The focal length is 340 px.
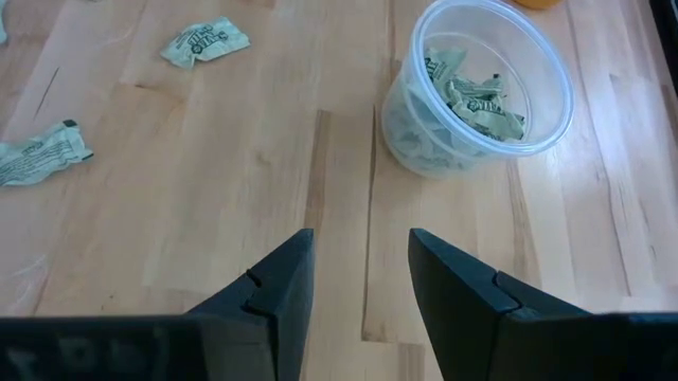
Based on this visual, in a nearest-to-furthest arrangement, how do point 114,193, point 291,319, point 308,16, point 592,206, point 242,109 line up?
point 291,319 → point 114,193 → point 242,109 → point 308,16 → point 592,206

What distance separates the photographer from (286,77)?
10.00 inches

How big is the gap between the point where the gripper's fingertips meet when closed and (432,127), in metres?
0.104

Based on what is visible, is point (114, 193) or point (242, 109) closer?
point (114, 193)

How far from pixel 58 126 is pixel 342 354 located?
21.3 centimetres

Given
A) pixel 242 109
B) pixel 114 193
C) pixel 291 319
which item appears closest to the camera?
pixel 291 319

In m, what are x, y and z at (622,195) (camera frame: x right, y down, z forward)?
(0.261, 0.007, 0.312)

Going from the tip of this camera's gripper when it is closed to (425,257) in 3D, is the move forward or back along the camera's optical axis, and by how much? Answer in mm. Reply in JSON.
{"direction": "back", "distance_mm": 18}

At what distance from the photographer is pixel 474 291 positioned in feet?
0.220

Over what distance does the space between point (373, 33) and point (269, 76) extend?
0.102 metres

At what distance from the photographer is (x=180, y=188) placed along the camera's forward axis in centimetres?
21.0

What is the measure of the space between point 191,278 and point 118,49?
159 millimetres

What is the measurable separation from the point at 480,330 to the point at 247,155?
7.49 inches

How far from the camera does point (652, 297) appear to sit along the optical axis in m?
0.284

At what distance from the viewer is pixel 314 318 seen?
20.8cm

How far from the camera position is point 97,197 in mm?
196

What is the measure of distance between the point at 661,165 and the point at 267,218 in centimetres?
38.8

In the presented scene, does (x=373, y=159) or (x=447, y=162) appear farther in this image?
(x=373, y=159)

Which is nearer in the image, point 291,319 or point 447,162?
point 291,319

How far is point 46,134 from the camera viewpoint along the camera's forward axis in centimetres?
19.5

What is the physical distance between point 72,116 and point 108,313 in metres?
0.118

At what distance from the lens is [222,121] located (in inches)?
9.07

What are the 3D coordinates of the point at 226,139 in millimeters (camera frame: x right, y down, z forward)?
(-73, -32, 227)

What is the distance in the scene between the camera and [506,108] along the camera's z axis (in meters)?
0.241

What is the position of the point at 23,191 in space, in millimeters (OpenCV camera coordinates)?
(-171, 2, 187)

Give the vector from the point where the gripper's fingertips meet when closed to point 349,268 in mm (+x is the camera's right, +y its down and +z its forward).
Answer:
(-3, 33, 114)

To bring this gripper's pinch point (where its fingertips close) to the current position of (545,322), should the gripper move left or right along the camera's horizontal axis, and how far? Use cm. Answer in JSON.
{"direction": "right", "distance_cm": 1.9}
